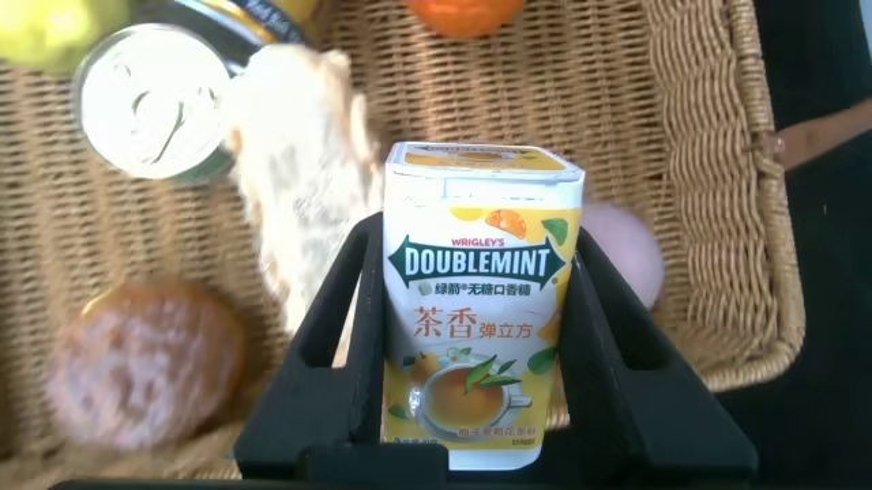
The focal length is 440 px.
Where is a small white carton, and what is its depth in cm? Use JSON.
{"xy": [474, 285], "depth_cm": 10.6}
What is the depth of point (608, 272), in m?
0.11
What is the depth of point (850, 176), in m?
0.27
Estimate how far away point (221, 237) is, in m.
0.23
